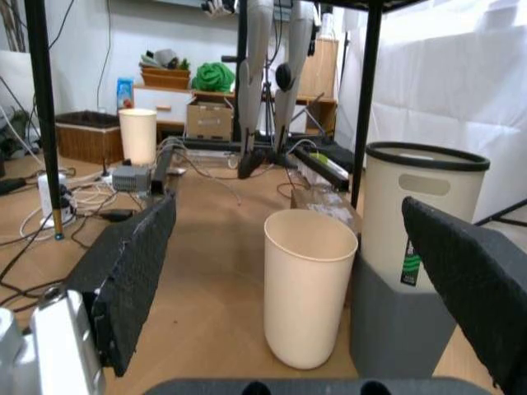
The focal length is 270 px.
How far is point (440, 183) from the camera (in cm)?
46.4
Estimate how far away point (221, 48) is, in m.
2.465
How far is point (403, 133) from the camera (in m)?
1.695
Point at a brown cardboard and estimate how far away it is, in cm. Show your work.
Position in the image: (209, 119)
Endpoints: (187, 119), (231, 122)
Size in the image = sqrt((231 - 187)**2 + (122 - 119)**2) = 44 px
Physical size ~ 34.4 cm
Distance = focal length * physical size / size in the image = 270 * 34.4 / 44 = 211.1 cm
